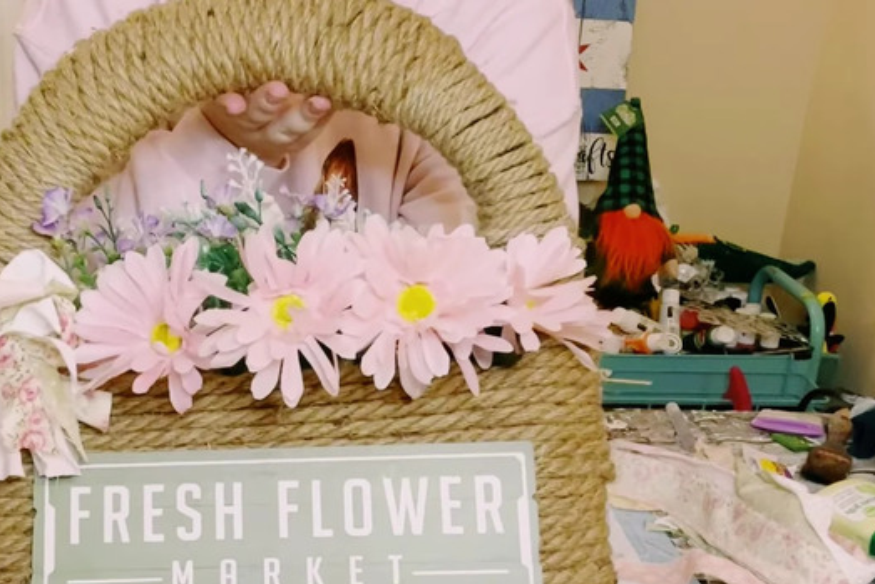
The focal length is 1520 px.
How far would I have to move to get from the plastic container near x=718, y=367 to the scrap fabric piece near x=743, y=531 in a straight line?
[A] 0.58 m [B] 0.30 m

A

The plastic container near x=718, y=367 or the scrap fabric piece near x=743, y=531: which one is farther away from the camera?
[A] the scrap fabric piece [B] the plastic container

B

